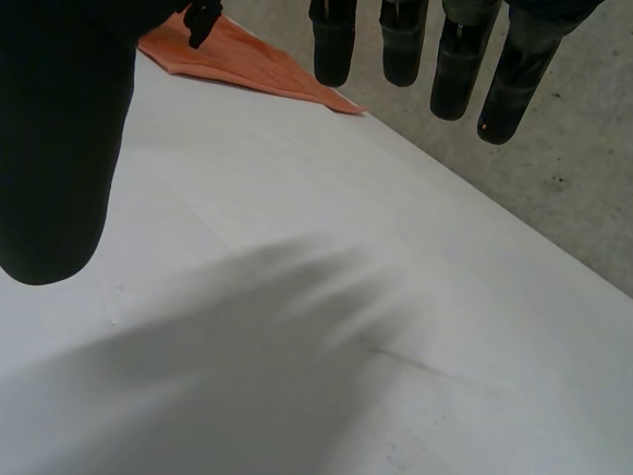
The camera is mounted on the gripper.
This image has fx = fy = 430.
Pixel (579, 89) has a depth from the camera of 582 millimeters.
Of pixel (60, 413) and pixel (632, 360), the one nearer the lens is pixel (60, 413).
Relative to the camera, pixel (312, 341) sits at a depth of 198 millimeters.
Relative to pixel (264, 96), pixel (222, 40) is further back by 97 millimeters.
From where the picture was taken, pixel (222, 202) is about 260 millimeters away.
